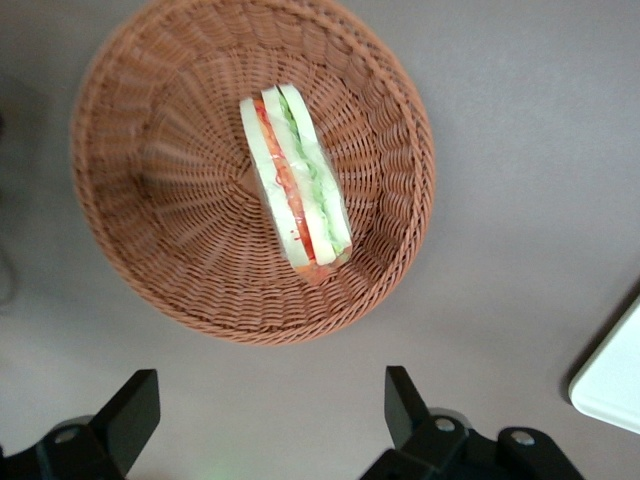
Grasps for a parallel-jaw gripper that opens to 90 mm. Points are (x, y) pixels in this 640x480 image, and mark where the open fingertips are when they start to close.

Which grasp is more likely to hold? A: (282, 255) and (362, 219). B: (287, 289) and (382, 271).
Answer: A

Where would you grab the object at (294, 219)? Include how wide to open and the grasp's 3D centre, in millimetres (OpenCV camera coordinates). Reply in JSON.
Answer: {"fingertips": [[251, 199], [366, 224]], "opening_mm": 86, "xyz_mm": [-10, -24, 283]}

